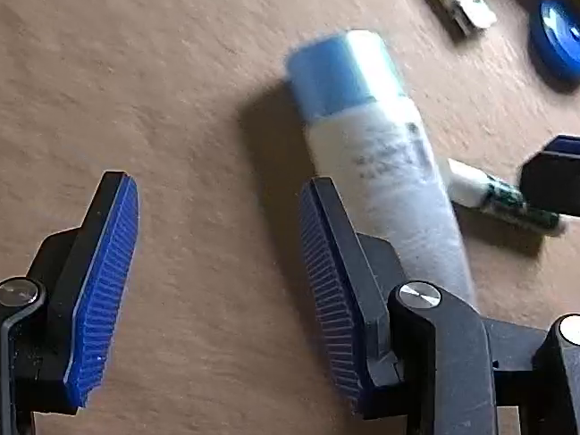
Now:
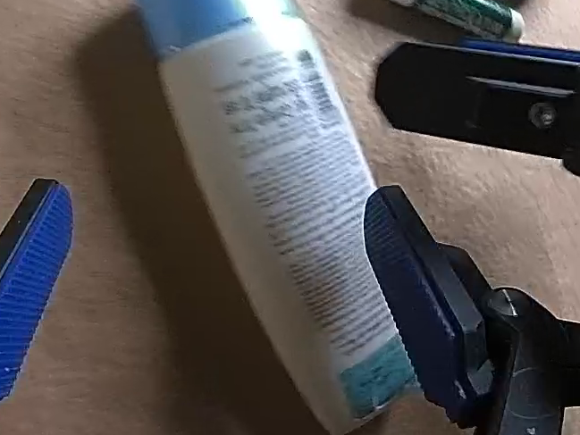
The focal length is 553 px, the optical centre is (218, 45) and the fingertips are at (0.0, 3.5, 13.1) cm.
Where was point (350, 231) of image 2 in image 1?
[437, 256]
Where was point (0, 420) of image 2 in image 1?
[153, 391]
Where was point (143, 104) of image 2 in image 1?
[291, 158]
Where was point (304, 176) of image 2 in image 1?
[407, 212]
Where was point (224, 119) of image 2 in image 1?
[355, 169]
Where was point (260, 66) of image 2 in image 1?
[381, 131]
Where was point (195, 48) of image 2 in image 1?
[334, 117]
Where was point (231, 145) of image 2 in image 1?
[358, 188]
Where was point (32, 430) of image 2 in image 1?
[182, 401]
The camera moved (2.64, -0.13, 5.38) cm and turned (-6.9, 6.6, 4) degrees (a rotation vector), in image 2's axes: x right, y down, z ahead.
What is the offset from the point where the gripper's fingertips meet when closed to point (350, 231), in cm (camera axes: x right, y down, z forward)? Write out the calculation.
In image 1: (437, 256)
Lens distortion: too large to triangulate
Estimated depth ≈ 13.1 cm
Right of the camera ≈ 3.3 cm
Down from the camera ≈ 4.7 cm
Offset = (right, down, depth) - fingertips = (3.3, 4.7, 13.1) - (0.0, 3.5, 13.1) = (3.3, 1.2, 0.0) cm
Is that point where the fingertips would close? maybe
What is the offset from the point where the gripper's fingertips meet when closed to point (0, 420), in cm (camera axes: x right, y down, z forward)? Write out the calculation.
In image 1: (153, 391)
Lens distortion: too large to triangulate
Estimated depth ≈ 11.2 cm
Right of the camera ≈ -5.7 cm
Down from the camera ≈ 9.8 cm
Offset = (right, down, depth) - fingertips = (-5.7, 9.8, 11.2) - (0.0, 3.5, 13.1) = (-5.7, 6.3, -1.9) cm
Is that point where the fingertips would close? no
